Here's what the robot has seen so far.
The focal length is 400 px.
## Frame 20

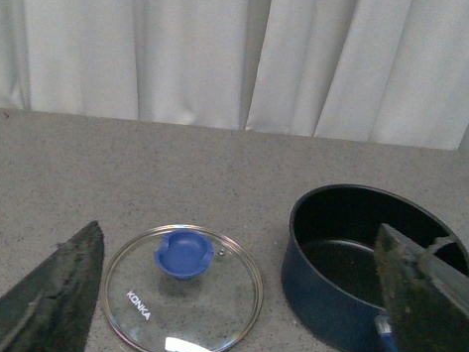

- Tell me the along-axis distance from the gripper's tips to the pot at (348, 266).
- Around 25.9 centimeters
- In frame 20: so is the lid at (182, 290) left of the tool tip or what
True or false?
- True
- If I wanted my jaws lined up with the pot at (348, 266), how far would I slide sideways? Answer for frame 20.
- Right: 16.5 centimeters
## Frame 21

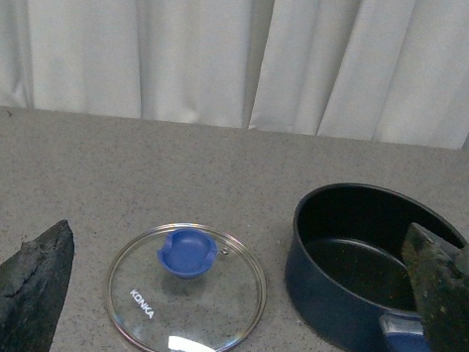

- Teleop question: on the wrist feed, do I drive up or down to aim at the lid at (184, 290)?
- Down
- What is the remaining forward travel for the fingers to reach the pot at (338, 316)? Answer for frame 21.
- Around 15.6 centimeters
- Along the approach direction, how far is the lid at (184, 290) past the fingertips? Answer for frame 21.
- Around 21.5 centimeters
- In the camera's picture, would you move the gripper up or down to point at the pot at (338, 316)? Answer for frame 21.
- Down
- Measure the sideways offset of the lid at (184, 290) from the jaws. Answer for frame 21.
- Left: 2.5 centimeters
